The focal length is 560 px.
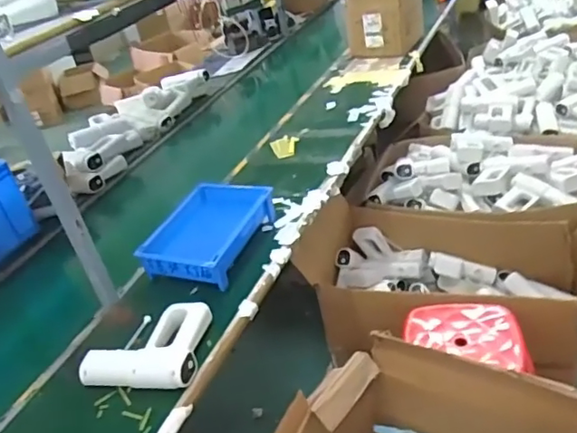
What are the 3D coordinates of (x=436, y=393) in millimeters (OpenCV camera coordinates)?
(323, 389, 1239)

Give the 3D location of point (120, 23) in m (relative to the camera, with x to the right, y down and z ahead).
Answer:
(-0.379, -0.437, 1.243)

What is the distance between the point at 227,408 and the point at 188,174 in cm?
96.1

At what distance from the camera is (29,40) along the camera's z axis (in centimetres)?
101.7

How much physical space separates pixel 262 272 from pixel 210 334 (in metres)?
0.199

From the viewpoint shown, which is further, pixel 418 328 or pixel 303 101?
pixel 303 101

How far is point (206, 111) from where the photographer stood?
2.363 m

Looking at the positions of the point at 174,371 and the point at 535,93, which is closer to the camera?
the point at 174,371

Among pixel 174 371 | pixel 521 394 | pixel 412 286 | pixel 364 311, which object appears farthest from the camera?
pixel 412 286

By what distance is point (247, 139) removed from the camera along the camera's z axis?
2632 millimetres

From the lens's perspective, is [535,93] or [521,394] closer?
[521,394]

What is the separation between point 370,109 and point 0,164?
3.664 feet

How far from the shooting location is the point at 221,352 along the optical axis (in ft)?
3.471

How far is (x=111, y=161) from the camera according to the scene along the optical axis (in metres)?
1.804

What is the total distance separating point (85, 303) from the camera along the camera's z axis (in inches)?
57.43

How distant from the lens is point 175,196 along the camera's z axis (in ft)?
7.233

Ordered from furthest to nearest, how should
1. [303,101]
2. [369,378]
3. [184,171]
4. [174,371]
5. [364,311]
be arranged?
[184,171] → [303,101] → [364,311] → [369,378] → [174,371]

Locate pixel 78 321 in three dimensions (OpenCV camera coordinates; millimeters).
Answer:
(-544, 271, 1418)

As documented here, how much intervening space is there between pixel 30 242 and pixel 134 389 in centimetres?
74.2

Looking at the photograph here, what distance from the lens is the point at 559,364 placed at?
148.3 cm

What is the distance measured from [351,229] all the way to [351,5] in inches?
34.07

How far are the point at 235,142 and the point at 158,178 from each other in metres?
0.544

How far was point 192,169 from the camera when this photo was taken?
7.545 ft
